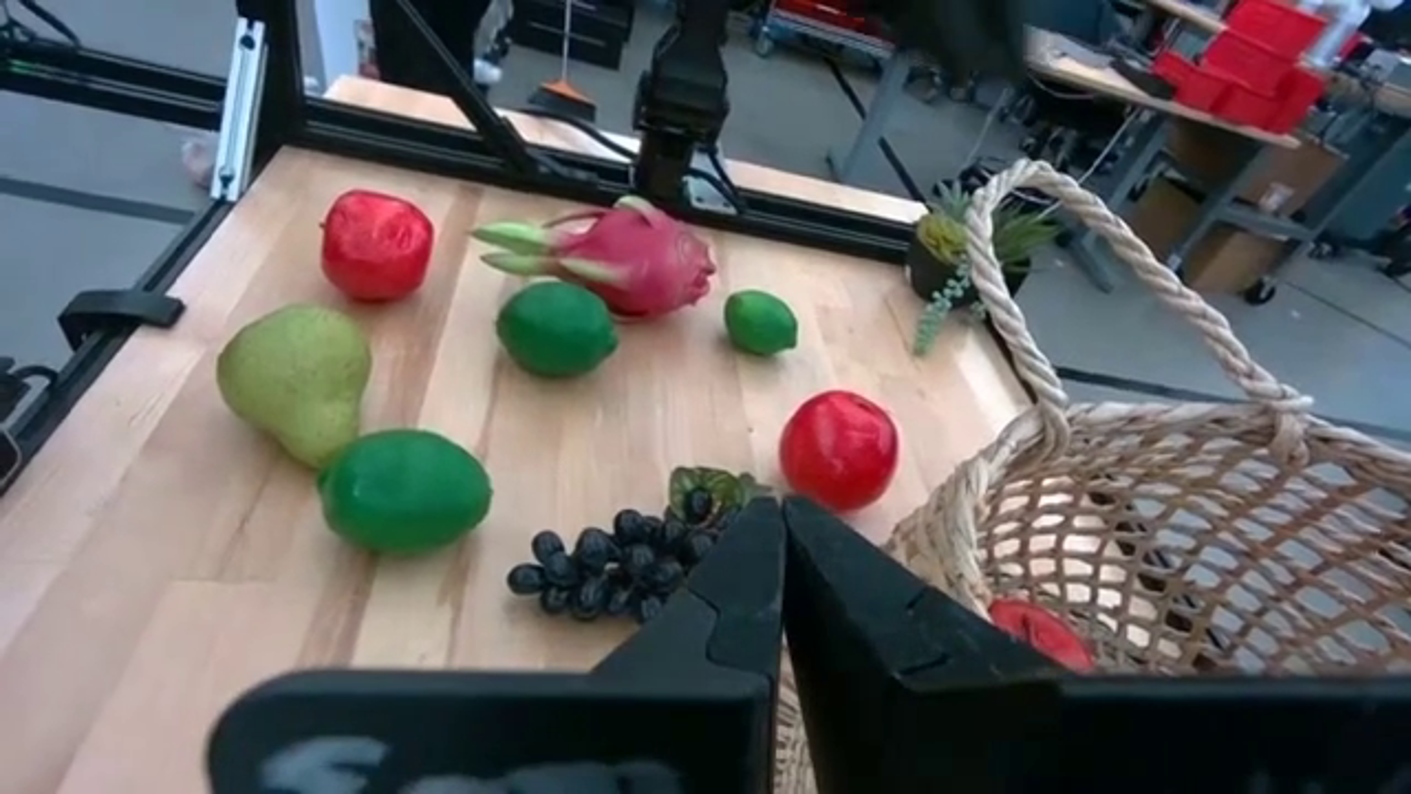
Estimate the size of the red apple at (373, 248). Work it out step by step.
Actual size ~ 7.5 cm
Edge pixels: (364, 298), (385, 194)
Size in pixels = sqrt((385 - 364)**2 + (298 - 194)**2) = 106 px
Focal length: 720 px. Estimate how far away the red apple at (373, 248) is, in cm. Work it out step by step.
Distance = focal length * actual size / size in pixels = 720 * 7.5 / 106 = 50.9 cm
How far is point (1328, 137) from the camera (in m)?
2.822
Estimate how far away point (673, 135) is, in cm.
70.1
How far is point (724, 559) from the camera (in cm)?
8.1
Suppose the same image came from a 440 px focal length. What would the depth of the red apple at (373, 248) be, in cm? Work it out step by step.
Distance = focal length * actual size / size in pixels = 440 * 7.5 / 106 = 31.1 cm
